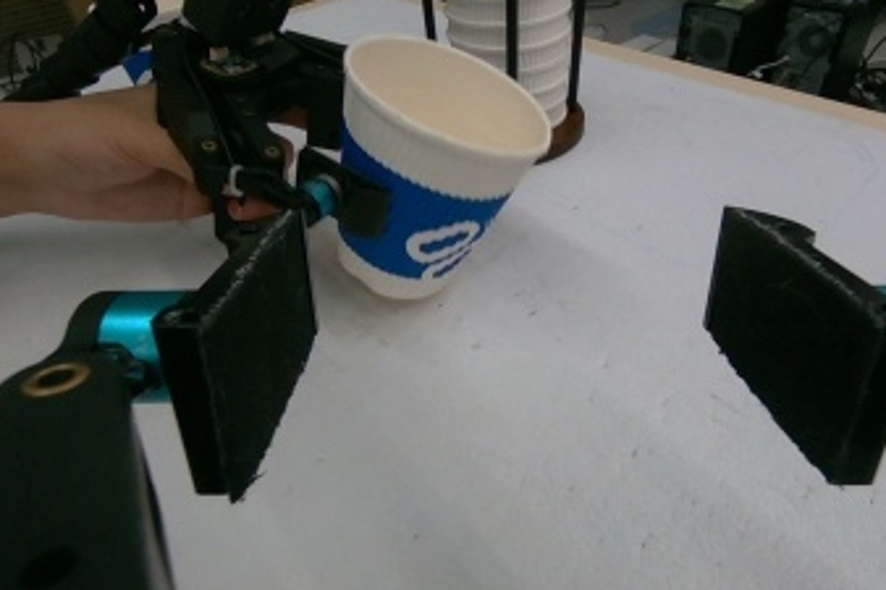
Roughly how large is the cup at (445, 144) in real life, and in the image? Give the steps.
Real span ~ 10.5 cm
Endpoints: (441, 285), (448, 47)
Span in pixels = sqrt((448 - 441)**2 + (285 - 47)**2) = 238 px
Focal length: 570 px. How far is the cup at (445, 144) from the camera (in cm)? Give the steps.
Distance from the camera = focal length * real span / span in pixels = 570 * 10.5 / 238 = 25.1 cm
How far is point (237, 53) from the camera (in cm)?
24.1
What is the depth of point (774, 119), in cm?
39.0
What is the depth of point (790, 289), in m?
0.087
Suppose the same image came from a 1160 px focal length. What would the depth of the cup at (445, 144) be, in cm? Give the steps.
Distance from the camera = focal length * real span / span in pixels = 1160 * 10.5 / 238 = 51.2 cm
